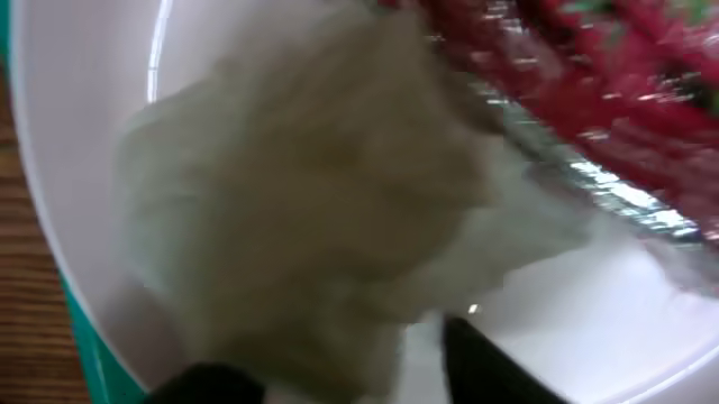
hand-frame displacement to the white plate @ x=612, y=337 ... right: 6.8 centimeters; down: 0.3 centimeters; forward: 0.0 centimeters
